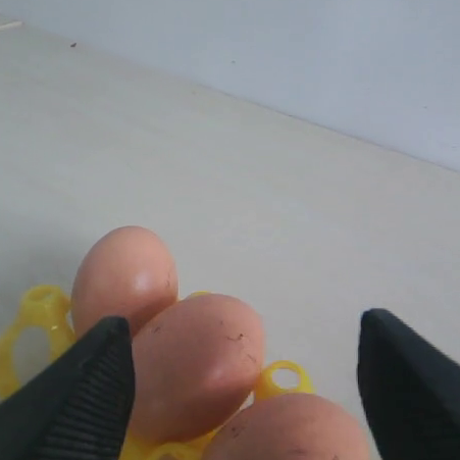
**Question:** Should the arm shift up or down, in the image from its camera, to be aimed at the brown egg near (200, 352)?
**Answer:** down

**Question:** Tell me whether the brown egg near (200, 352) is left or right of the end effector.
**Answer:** left

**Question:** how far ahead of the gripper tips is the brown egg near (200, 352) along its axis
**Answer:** 34 mm

